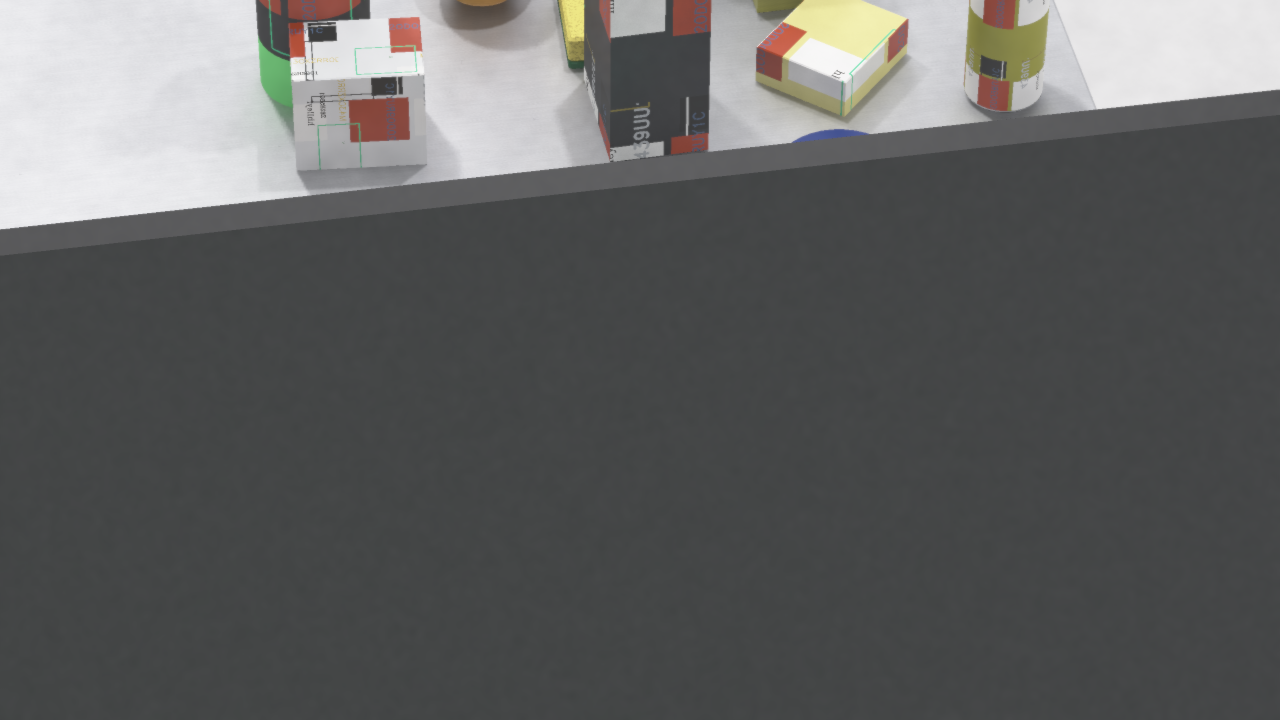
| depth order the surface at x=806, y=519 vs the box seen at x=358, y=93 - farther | the box seen at x=358, y=93 |
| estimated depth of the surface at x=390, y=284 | 2.40 metres |
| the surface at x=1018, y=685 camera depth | 2.69 metres |
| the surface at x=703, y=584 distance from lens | 2.59 metres |
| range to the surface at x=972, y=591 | 2.63 metres |
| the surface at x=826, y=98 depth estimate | 3.19 metres |
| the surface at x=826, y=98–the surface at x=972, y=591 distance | 0.64 metres |
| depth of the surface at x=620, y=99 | 3.12 metres |
